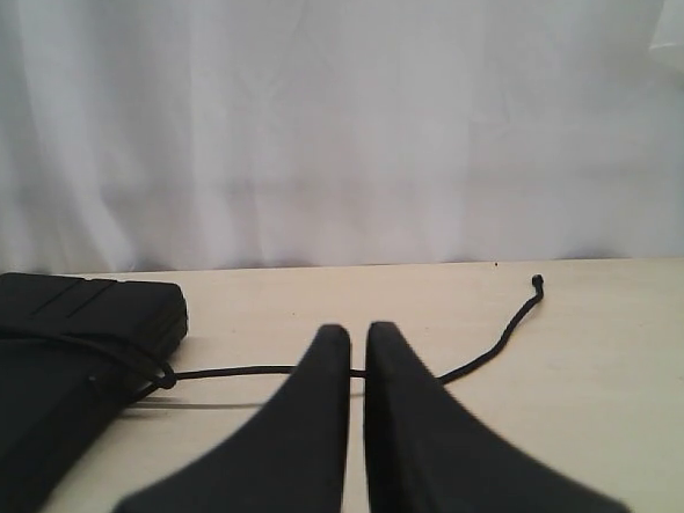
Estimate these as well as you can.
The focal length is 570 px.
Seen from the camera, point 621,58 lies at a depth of 63 cm.
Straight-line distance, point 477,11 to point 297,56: 20 cm.
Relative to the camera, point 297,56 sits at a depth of 64 cm.
